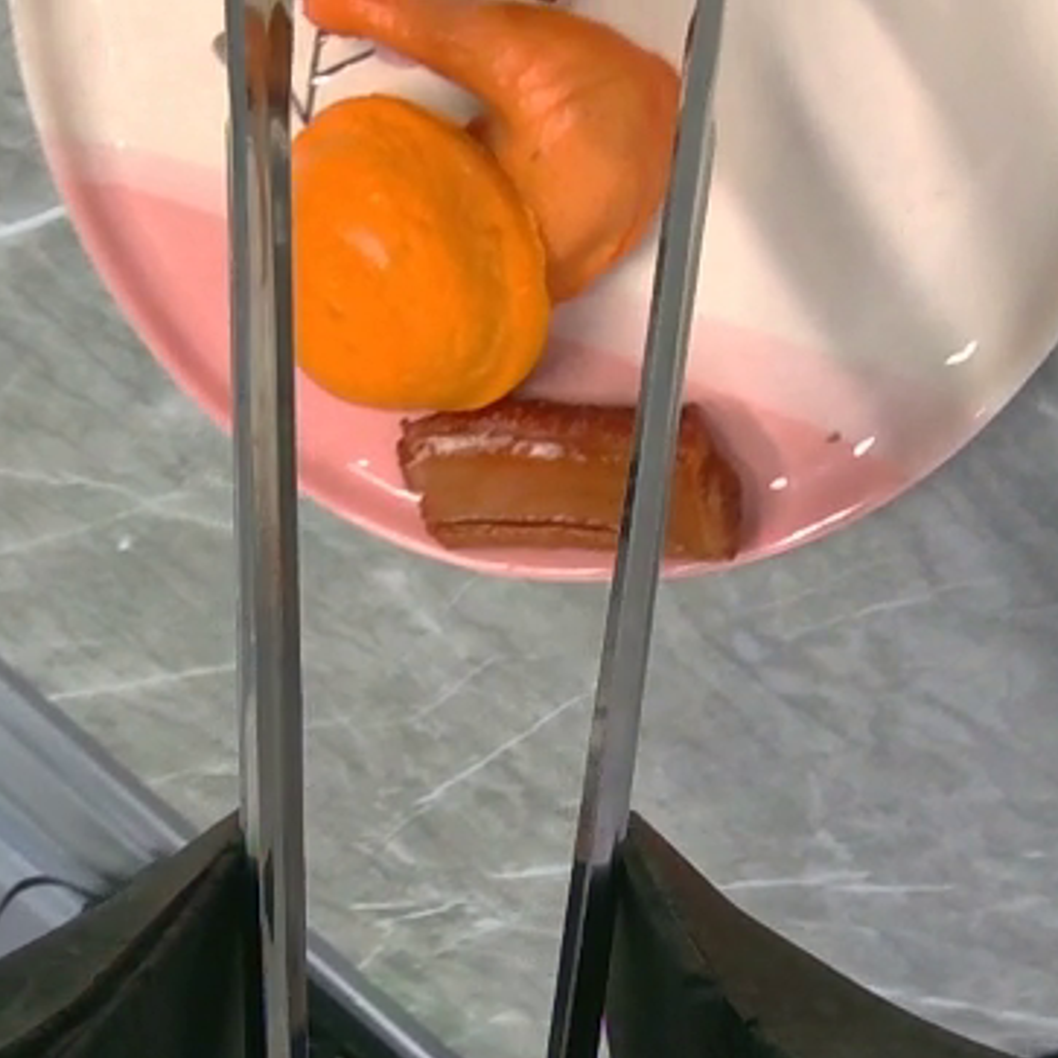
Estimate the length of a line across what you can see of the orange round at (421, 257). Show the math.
True span ≈ 5.3 cm
Endpoints: (418, 105), (424, 408)
Apparent span = √((424 − 418)² + (408 − 105)²) = 303 px
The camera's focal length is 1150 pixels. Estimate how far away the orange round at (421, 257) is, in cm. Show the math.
Distance from the camera = focal length × true span ÷ apparent span = 1150 × 5.3 ÷ 303 = 20.1 cm
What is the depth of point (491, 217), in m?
0.200
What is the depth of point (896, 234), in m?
0.208
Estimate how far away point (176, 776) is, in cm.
36.7
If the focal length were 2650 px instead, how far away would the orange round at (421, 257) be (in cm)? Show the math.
Distance from the camera = focal length × true span ÷ apparent span = 2650 × 5.3 ÷ 303 = 46.4 cm
